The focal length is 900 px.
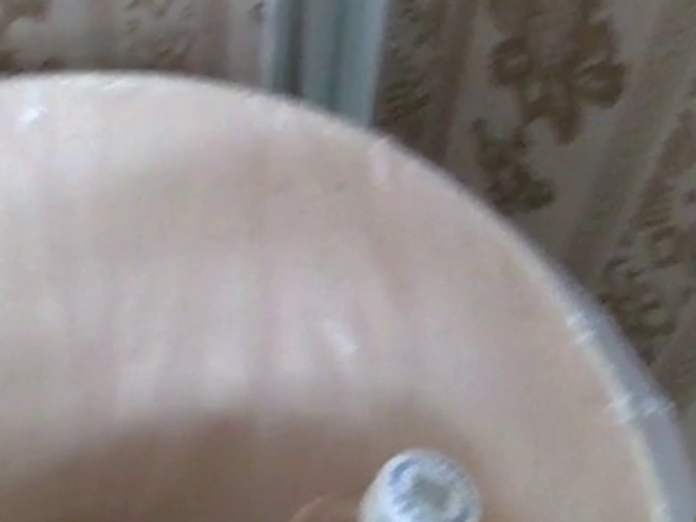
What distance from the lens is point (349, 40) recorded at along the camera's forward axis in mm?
403

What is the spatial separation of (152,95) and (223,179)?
0.037 meters

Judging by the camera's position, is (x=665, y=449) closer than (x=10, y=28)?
Yes

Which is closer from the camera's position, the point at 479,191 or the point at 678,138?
the point at 678,138

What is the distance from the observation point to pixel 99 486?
0.406 metres

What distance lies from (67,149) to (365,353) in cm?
11.9

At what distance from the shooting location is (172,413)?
1.238 feet

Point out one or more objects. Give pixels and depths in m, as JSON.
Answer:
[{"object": "bin", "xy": [67, 269], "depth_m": 0.320}]

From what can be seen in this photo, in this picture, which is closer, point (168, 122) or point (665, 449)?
point (665, 449)

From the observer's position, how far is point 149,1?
36.9 centimetres

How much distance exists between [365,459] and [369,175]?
11.6 cm

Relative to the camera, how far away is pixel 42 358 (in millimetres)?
346

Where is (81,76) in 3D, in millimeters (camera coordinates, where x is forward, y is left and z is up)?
(269, 83, 57)

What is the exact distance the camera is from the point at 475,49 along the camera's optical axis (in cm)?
34.9

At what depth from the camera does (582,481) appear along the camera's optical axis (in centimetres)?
21.9

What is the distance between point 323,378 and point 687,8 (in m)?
0.167

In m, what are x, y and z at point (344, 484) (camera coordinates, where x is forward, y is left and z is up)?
(0.346, 0.002, -0.084)

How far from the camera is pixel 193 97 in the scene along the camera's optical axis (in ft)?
0.884
